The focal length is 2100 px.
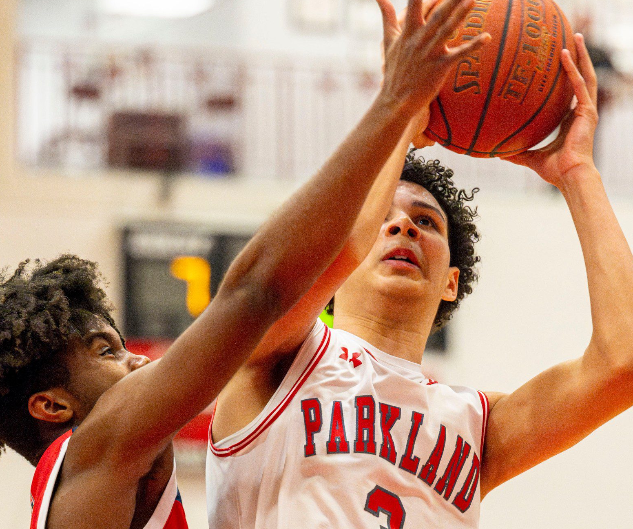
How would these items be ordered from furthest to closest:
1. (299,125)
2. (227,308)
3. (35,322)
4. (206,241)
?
1. (299,125)
2. (206,241)
3. (35,322)
4. (227,308)

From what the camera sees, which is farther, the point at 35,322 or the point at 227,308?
the point at 35,322

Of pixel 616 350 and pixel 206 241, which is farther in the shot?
pixel 206 241

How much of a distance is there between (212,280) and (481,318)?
253cm

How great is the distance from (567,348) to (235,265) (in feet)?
45.0

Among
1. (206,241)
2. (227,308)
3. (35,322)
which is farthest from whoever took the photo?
(206,241)

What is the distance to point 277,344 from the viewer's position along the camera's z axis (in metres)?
4.37

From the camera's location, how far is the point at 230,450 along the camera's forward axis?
14.7 ft

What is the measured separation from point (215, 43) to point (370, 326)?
1912cm

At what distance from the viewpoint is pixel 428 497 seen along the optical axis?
4.55 meters

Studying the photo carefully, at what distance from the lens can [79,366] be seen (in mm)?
4422

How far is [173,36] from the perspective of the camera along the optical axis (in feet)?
81.9

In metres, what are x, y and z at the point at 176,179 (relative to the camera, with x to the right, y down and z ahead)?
(-1.12, -0.68, 16.89)

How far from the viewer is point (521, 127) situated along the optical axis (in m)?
4.71

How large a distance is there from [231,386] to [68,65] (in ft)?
46.9

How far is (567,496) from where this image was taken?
16618mm

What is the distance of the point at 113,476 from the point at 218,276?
11.9 meters

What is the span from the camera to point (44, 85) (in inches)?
808

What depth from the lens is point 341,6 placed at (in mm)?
21404

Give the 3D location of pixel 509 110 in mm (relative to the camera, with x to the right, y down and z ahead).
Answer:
(423, -338, 4613)

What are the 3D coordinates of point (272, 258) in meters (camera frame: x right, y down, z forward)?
(-0.07, -0.01, 3.52)

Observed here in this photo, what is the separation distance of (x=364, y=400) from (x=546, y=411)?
0.55 m
